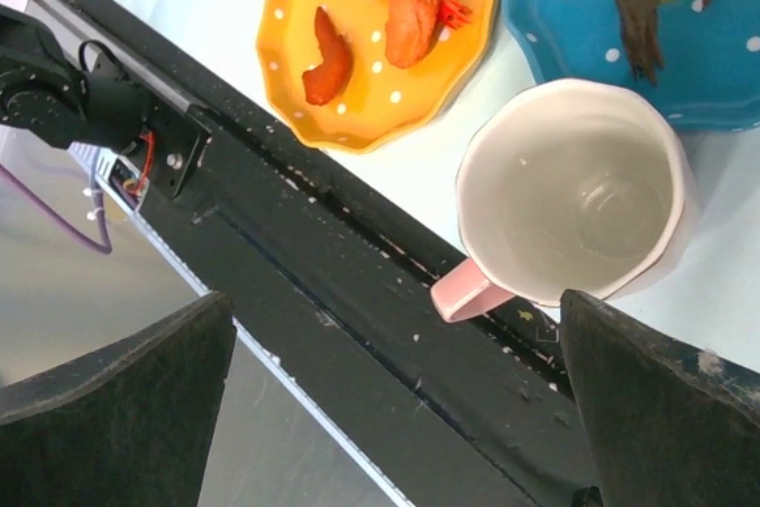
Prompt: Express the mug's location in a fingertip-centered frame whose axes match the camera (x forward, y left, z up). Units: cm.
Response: (14.1, -9.2, 3.7)

